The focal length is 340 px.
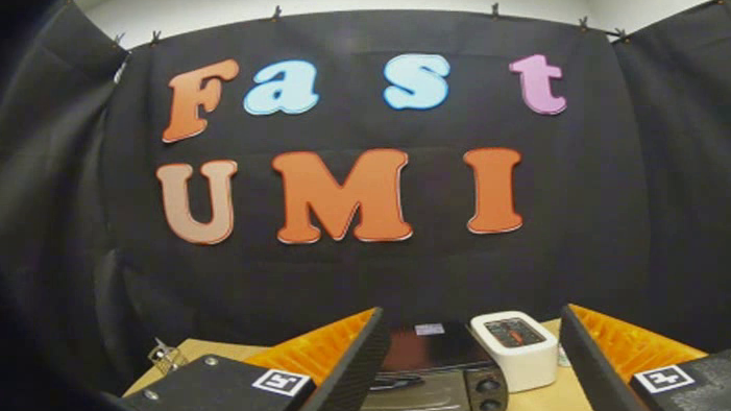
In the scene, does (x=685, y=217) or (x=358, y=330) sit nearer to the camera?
(x=358, y=330)

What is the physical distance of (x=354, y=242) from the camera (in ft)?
2.687

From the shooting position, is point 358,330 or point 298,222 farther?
point 298,222

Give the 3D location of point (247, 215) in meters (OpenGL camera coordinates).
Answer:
(-0.303, -0.030, -0.833)

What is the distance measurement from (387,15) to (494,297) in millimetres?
927

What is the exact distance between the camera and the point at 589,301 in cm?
78.4

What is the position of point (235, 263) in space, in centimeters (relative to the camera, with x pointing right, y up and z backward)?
(-34.9, -16.8, -83.8)

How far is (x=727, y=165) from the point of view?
48.4 cm

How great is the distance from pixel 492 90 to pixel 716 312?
0.956 m

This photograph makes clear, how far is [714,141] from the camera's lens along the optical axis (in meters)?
0.517

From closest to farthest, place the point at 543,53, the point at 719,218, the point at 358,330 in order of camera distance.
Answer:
the point at 358,330, the point at 719,218, the point at 543,53

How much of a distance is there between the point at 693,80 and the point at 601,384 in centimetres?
105.5

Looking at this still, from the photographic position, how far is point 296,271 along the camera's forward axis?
2.713 feet

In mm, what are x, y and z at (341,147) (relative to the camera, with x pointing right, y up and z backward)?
(-63, 157, -820)

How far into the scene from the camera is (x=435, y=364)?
1.318ft

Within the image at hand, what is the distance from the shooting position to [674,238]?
666mm

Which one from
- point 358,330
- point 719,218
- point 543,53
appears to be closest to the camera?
point 358,330

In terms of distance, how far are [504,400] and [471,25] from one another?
100.3 centimetres

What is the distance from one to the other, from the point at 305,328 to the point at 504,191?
653 millimetres

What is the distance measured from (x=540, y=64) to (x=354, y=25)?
544mm

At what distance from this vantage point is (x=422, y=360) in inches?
16.56

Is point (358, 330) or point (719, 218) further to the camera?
point (719, 218)

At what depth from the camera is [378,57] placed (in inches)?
32.15
